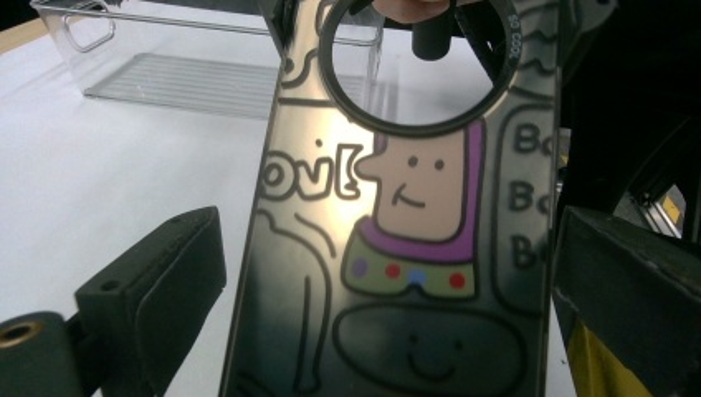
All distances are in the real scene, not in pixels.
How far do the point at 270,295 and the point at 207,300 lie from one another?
1.4cm

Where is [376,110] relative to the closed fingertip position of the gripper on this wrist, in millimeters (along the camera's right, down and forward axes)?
(13, -87, 206)

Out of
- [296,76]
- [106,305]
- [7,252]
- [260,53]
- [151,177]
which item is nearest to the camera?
[106,305]

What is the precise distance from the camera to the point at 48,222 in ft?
0.684

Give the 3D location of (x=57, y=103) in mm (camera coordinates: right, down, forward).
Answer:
(-247, -80, 298)

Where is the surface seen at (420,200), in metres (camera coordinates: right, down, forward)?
(0.016, 0.000, 0.084)

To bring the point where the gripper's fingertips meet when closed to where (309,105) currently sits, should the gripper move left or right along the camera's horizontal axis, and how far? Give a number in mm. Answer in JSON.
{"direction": "left", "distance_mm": 20}

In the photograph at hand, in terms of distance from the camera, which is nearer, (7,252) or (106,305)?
(106,305)

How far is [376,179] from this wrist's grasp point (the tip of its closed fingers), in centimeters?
3.0

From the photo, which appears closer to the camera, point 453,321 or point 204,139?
point 453,321

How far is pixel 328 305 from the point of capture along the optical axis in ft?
0.263

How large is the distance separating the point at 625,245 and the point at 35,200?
0.952 ft

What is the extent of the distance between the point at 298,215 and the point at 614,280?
6.8cm

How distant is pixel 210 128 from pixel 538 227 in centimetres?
26.5

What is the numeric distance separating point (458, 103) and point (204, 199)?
24.1 cm

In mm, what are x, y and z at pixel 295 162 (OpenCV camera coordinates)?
(-14, -9, 90)

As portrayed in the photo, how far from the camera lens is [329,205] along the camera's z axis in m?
0.086

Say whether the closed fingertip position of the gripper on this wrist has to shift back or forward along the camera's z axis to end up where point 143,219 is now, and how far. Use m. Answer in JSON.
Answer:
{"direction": "forward", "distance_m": 0.101}

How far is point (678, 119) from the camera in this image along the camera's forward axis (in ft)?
1.145

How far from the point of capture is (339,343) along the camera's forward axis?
0.256ft

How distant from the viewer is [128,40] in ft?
0.888

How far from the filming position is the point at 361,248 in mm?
83

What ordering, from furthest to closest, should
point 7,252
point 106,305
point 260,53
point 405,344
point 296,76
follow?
point 260,53 → point 7,252 → point 296,76 → point 405,344 → point 106,305

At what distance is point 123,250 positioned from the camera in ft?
0.646

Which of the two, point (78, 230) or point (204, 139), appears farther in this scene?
point (204, 139)

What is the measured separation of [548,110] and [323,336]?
0.075 metres

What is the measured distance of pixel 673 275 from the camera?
0.200 ft
